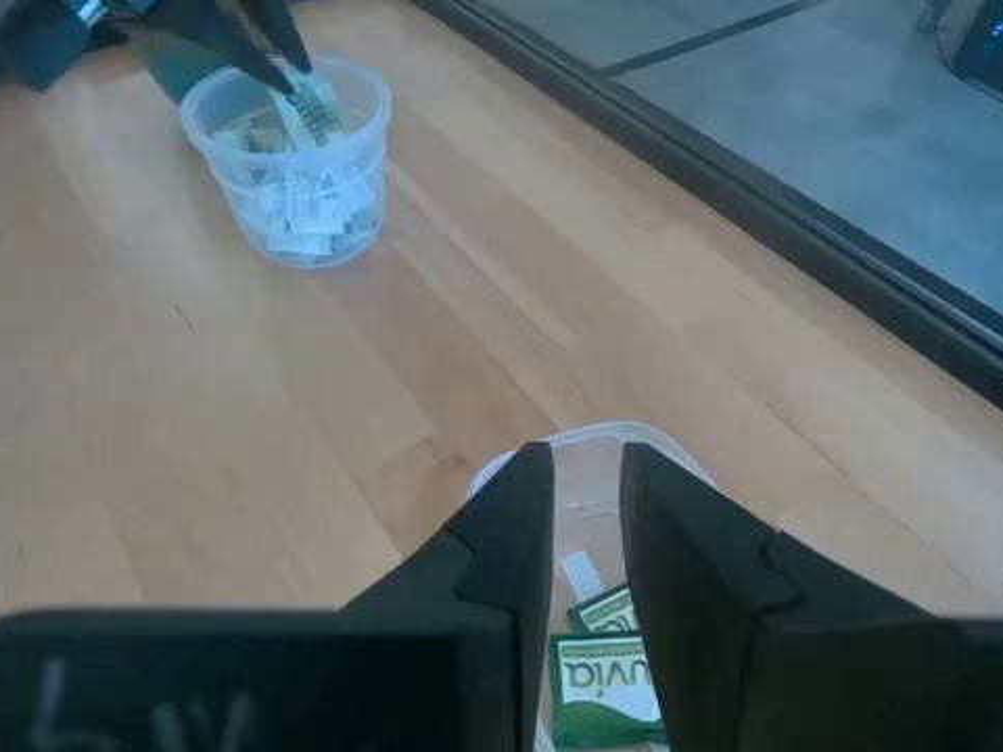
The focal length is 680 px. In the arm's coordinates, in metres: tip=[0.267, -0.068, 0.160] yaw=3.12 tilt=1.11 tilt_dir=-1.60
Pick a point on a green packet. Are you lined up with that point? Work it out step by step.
Green packet: at (607, 709)
Spot straight below the gripper: below the picture
Gap right in the picture ≈ 0.022 m
Gap up in the picture ≈ 0.012 m
Picture right, in the arm's axes = (cos(yaw), sin(yaw)) = (cos(3.12), sin(3.12)) = (-1.000, 0.022)
Picture up, in the arm's axes = (-sin(yaw), cos(yaw)) = (-0.022, -1.000)
Move = gap right * picture right + gap up * picture up = 0.022 * (-1.000, 0.022) + 0.012 * (-0.022, -1.000) = (-0.022, -0.012) m
New position = tip + move = (0.267, -0.068) + (-0.022, -0.012) = (0.245, -0.080) m
Distance to move = sqrt((-0.022)^2 + (-0.012)^2) = 0.025 m
Lined up (within 0.02 m)? 0.025 >= 0.02, so no
